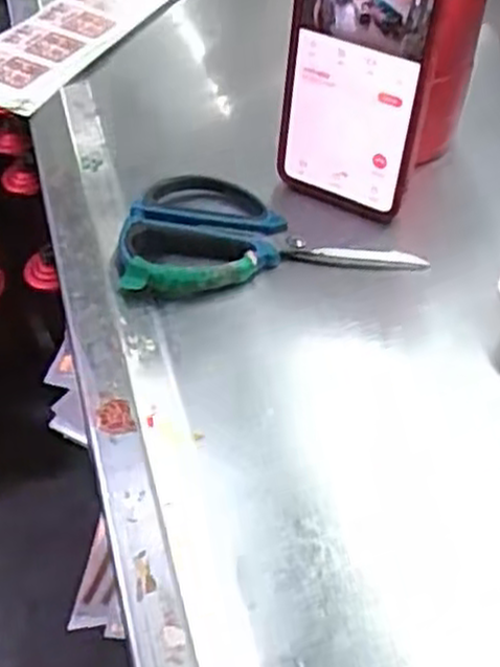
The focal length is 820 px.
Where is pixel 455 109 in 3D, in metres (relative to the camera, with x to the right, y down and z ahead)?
(0.123, -0.134, 0.480)

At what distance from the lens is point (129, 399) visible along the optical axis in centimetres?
38.9

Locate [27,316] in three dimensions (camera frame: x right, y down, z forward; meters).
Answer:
(-0.309, -0.024, 1.159)

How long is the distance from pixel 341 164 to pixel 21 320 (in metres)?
0.783

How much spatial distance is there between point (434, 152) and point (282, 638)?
1.032 feet

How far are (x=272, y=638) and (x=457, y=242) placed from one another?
246mm

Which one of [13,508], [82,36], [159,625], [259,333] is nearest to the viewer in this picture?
[159,625]

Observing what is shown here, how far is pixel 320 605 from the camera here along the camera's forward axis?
327 mm

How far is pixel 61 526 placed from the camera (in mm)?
1019

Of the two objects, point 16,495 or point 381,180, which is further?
point 16,495

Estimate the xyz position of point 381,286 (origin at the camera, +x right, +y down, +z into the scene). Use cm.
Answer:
(7.0, -2.5, 43.4)

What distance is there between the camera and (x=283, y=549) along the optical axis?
0.342 m

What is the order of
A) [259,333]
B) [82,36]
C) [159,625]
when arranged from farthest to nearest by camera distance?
[82,36] > [259,333] > [159,625]

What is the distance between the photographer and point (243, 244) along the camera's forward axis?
45.8 cm

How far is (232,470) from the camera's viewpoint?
1.202 ft

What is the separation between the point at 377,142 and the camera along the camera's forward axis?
0.450 m

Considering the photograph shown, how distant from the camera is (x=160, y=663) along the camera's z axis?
31.2 centimetres

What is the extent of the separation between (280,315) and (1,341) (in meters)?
0.800

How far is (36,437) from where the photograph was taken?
106.5 centimetres

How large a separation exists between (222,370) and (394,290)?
0.103 metres

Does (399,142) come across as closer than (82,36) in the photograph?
Yes

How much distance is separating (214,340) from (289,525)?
0.110 meters
